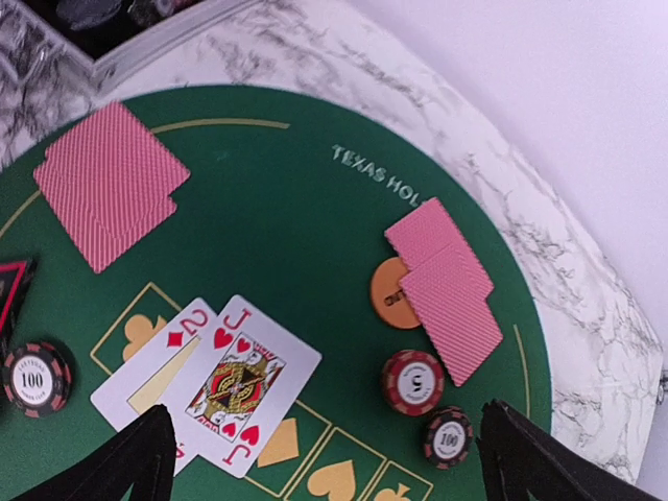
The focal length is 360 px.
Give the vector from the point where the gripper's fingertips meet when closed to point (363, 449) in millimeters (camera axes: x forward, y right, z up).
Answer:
(103, 22, -71)

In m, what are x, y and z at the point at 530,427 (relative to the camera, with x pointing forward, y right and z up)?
(0.073, 0.052, -0.045)

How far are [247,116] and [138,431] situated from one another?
21.8cm

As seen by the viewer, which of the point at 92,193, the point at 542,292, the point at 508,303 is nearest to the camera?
the point at 92,193

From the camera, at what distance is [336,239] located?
0.234 meters

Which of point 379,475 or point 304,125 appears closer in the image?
point 379,475

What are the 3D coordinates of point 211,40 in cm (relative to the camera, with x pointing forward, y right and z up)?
(25.6, -9.5, 17.3)

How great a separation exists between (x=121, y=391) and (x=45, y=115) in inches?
7.76

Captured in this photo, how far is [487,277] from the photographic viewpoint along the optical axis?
26.9 centimetres

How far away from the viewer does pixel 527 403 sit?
247 mm

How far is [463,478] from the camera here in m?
0.210

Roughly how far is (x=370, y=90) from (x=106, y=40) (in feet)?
0.733

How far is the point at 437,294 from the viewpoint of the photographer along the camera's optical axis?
24.3 centimetres

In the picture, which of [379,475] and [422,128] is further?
[422,128]

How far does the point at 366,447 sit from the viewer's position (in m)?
0.198

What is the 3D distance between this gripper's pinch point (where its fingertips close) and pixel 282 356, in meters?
0.109

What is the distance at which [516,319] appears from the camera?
0.876 feet

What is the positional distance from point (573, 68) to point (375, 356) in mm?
312

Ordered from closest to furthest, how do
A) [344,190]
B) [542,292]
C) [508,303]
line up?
[344,190] → [508,303] → [542,292]

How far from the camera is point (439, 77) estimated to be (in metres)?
0.336

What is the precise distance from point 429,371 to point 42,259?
0.805ft

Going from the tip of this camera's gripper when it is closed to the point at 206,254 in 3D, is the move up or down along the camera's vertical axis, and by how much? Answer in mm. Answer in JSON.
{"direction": "up", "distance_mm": 48}

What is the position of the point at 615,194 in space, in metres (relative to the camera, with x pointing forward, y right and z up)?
(0.307, 0.323, 0.059)

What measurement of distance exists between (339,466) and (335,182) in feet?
0.610

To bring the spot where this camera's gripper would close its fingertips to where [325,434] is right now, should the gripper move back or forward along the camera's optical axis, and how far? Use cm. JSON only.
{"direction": "forward", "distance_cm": 9.9}

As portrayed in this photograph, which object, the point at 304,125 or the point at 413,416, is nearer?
the point at 413,416

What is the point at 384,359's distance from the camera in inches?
8.64
